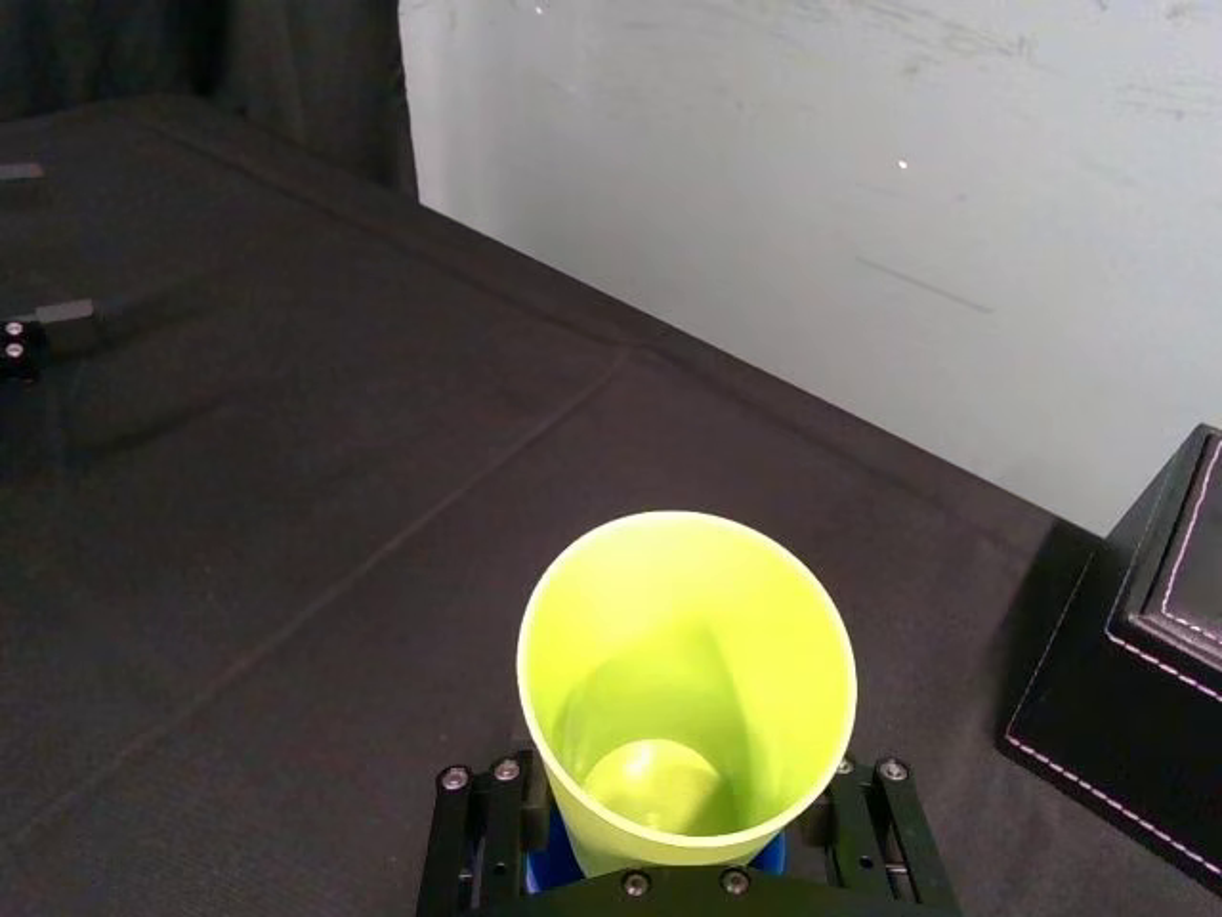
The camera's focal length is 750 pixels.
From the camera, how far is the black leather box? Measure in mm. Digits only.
251
